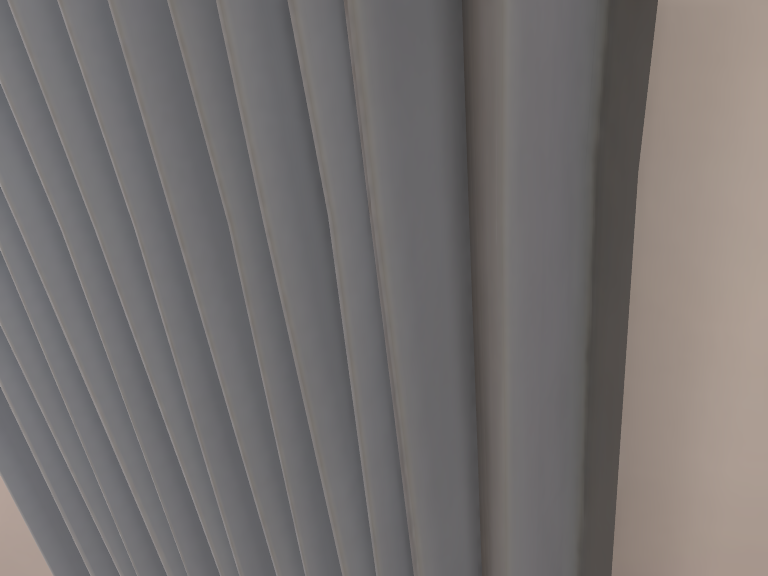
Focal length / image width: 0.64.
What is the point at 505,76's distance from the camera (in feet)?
0.41

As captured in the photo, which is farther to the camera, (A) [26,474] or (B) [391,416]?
(A) [26,474]

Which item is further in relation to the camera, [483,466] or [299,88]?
[483,466]

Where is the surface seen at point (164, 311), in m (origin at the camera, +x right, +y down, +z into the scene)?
(-0.084, 0.009, 0.193)

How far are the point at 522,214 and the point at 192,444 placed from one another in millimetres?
179

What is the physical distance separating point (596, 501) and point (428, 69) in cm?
21.9

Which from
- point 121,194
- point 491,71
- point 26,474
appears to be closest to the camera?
point 491,71

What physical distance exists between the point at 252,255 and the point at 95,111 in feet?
0.22

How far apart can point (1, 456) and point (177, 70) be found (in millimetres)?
247

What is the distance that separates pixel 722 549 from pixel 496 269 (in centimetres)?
33.6

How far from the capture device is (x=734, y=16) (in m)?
0.22

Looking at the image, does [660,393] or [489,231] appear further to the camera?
[660,393]

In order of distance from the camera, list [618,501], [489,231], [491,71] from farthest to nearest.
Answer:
[618,501]
[489,231]
[491,71]

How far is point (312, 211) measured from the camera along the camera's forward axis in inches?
6.81

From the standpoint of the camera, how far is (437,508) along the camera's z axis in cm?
20.8

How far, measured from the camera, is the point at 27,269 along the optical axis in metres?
0.21

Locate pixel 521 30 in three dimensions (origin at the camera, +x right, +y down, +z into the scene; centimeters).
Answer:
(3.3, -6.3, 12.3)

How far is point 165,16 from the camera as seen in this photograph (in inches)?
6.07

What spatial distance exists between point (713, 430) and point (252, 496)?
10.82 inches

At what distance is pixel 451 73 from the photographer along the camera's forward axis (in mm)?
169

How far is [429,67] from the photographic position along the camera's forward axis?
15.5cm

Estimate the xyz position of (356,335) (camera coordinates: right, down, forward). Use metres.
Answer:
(-0.010, 0.016, 0.175)

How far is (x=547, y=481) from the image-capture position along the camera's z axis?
0.21 meters
